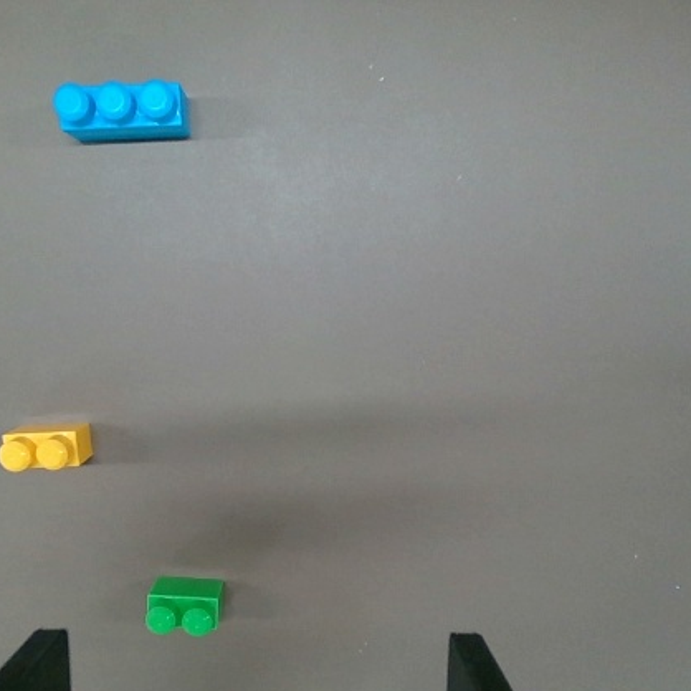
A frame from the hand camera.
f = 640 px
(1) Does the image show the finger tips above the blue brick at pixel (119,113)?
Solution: no
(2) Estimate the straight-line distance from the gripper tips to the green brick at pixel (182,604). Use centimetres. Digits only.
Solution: 42.2
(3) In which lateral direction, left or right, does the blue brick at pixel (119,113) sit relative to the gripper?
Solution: left
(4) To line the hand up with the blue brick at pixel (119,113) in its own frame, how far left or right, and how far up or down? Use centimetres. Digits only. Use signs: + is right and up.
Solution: (-12.8, 25.3)
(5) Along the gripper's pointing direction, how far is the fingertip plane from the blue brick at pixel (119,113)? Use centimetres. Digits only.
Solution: 33.9
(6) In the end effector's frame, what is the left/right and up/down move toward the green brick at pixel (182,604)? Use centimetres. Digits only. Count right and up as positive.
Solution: (-9.5, -14.7)
